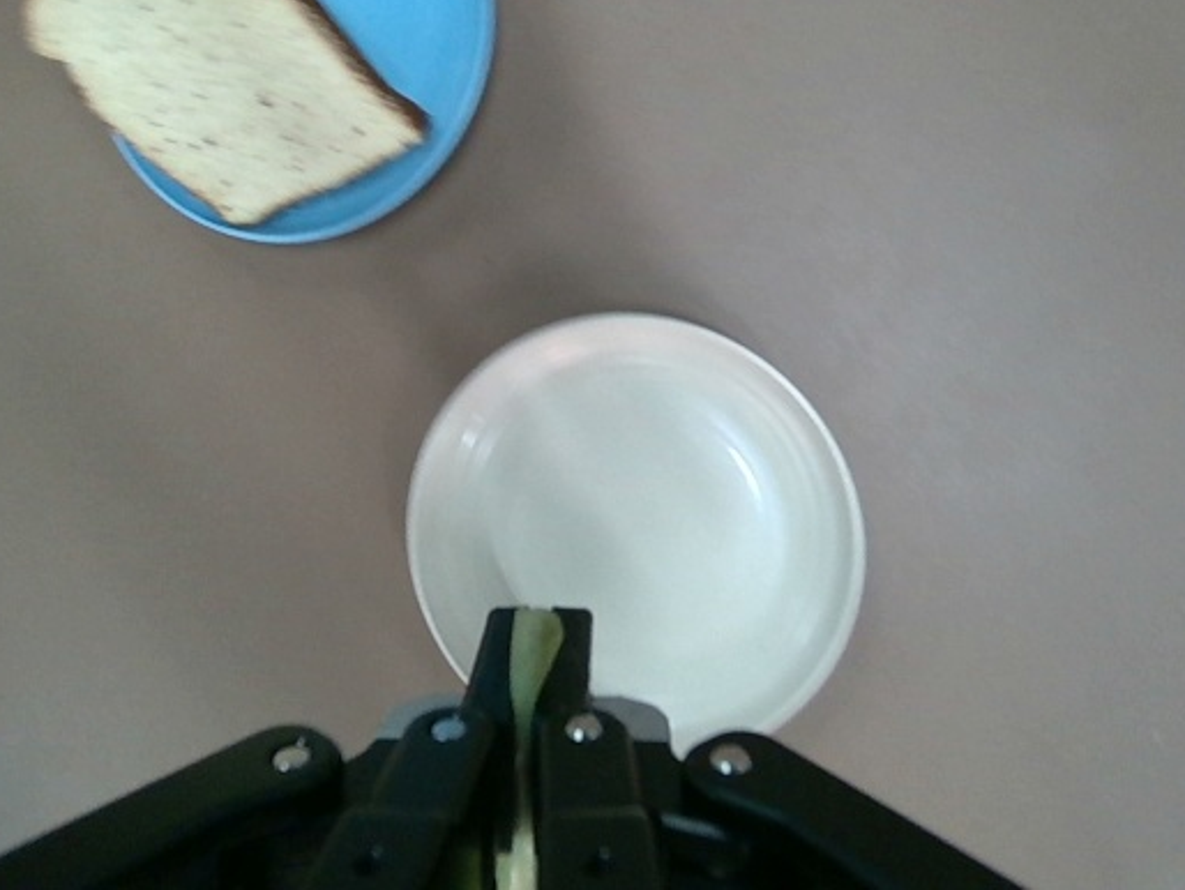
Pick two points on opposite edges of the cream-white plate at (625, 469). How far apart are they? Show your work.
Physical span ~ 19.9 cm
Opposite edges: (423, 449), (861, 594)
Span in the image = sqrt((861 - 423)**2 + (594 - 449)**2) = 461 px
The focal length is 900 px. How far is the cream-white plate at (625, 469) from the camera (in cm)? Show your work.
Distance = focal length * physical span / span in the image = 900 * 19.9 / 461 = 38.9 cm
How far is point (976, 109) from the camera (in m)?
0.38
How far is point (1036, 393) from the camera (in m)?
0.38
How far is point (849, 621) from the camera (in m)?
0.37
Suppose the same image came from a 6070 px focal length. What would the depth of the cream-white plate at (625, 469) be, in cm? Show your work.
Distance = focal length * physical span / span in the image = 6070 * 19.9 / 461 = 262.0 cm
